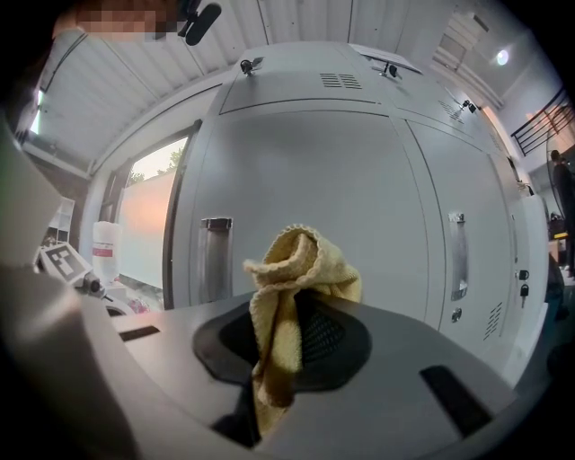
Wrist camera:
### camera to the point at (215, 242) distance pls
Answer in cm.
About 13.3cm.

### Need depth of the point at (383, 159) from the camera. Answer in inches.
About 5.0in.

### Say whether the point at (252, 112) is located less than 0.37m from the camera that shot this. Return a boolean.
True

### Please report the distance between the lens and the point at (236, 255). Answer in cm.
About 12.8cm.

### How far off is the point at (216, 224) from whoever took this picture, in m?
About 0.136m.

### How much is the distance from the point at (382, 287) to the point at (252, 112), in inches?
About 10.8in.

